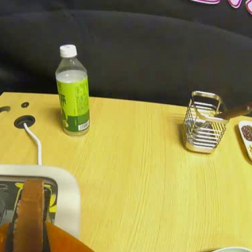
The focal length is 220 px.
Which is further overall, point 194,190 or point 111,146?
point 111,146

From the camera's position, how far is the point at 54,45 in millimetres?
532

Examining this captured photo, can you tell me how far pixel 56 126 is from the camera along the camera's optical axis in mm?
500

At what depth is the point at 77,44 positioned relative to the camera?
533 mm

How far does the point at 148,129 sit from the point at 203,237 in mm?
298

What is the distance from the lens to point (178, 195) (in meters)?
0.378

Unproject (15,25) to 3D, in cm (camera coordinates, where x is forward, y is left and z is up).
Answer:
(47.9, 25.9, 31.6)

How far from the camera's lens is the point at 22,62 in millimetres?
560

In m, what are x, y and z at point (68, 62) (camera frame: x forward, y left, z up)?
(0.382, 0.098, 0.134)

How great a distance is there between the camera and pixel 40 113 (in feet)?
1.768

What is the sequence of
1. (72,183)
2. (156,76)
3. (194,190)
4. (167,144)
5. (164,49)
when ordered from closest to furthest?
(72,183) → (194,190) → (167,144) → (164,49) → (156,76)

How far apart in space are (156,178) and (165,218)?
0.091 m

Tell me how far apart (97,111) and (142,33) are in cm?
25.8

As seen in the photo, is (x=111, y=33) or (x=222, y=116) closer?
(x=222, y=116)

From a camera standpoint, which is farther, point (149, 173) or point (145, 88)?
point (145, 88)

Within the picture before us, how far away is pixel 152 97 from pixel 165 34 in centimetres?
21.0

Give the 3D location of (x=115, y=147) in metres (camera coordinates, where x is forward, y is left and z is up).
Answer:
(0.464, 0.020, -0.049)

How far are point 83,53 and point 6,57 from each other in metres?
0.224

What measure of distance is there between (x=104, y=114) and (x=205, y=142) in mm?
259

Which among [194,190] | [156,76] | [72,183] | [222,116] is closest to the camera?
[72,183]

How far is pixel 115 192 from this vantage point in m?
0.371

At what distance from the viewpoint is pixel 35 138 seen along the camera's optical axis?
17.70 inches

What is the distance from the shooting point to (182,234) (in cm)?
31.5
